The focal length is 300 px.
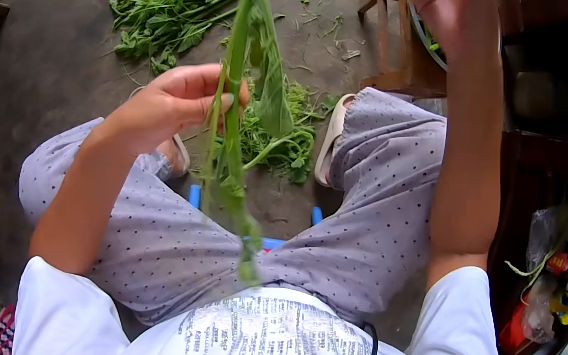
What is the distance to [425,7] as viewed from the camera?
223 millimetres

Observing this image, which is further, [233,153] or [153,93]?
[233,153]

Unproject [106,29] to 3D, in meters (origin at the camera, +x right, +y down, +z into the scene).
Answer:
(-0.474, -0.399, 0.626)

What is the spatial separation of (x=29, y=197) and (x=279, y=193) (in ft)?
2.04

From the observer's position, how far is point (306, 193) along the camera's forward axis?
847 mm

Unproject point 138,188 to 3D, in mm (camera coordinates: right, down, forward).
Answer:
(-214, 21, 406)

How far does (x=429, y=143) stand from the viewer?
13.14 inches

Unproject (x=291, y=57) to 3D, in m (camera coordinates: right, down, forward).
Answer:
(0.027, -0.311, 0.734)

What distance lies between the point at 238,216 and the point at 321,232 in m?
0.18

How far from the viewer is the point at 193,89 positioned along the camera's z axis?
24.4 centimetres

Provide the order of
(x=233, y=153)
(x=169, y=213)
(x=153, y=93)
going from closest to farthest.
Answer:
(x=153, y=93) → (x=233, y=153) → (x=169, y=213)

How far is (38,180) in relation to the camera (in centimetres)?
27.0

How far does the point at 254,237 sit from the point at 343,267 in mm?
179

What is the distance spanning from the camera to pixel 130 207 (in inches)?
14.55

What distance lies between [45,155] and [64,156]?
1.24 inches

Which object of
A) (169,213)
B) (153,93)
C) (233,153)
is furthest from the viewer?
(169,213)

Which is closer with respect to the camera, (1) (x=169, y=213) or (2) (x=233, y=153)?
(2) (x=233, y=153)

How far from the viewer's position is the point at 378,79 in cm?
65.1

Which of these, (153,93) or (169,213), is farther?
(169,213)

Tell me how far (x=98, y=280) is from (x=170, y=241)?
0.410ft

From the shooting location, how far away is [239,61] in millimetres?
240

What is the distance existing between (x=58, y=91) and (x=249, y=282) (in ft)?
2.52

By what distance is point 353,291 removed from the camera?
0.42 meters
